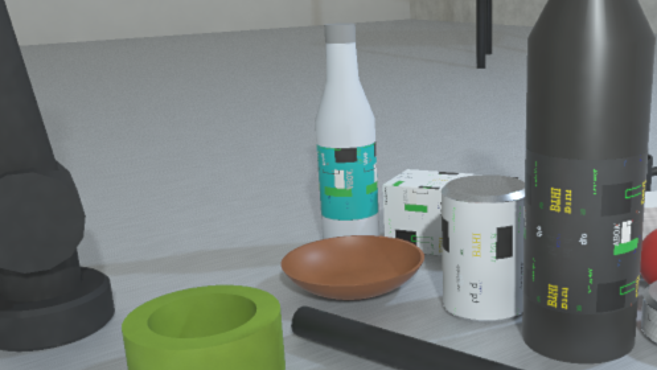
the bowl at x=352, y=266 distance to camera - 76 centimetres.
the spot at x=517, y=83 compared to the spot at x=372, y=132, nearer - The spot at x=372, y=132.
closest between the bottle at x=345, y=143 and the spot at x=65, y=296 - The spot at x=65, y=296.
